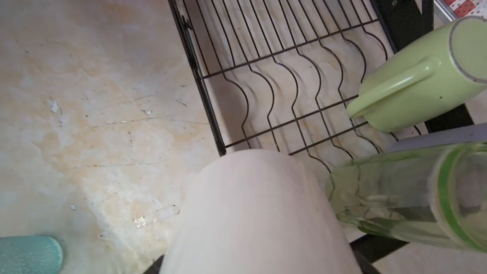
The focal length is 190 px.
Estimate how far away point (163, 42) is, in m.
0.28
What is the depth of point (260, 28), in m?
0.27
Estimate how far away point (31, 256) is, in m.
0.20
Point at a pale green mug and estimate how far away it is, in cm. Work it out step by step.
Pixel: (425, 82)
Endpoints: (407, 45), (447, 111)
Span in the image = sqrt((447 - 407)^2 + (111 - 45)^2) = 77 px
Real span: about 7.6 cm
Depth = focal length * real span / span in the image = 190 * 7.6 / 77 = 18.8 cm
